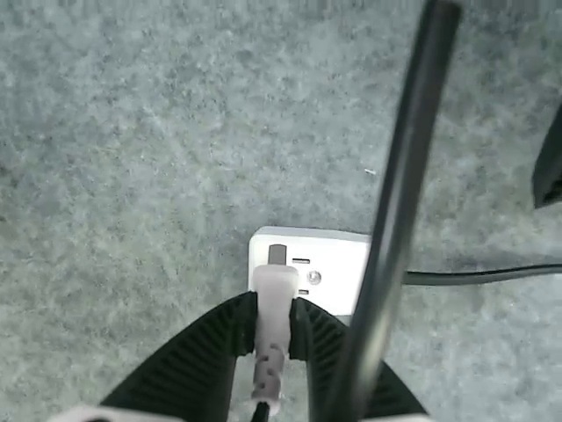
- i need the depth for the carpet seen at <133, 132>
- 15.9 centimeters.
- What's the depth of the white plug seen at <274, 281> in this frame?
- 12.8 centimeters.
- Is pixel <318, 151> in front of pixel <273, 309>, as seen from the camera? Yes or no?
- No.
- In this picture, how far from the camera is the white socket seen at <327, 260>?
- 14.1 centimeters.
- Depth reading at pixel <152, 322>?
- 19.1 centimeters.
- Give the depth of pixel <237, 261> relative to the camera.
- 17.4 centimeters.
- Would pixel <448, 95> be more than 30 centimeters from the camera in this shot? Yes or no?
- No.
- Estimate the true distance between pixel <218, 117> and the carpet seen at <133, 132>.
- 3.6 centimeters.
